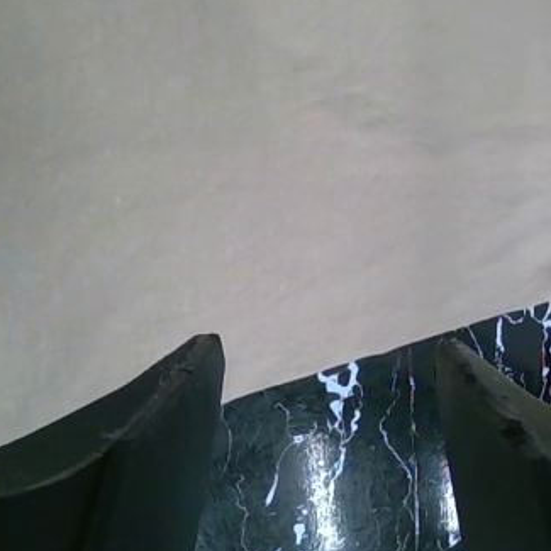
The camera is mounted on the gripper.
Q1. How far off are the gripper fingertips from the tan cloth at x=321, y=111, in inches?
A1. 7.0

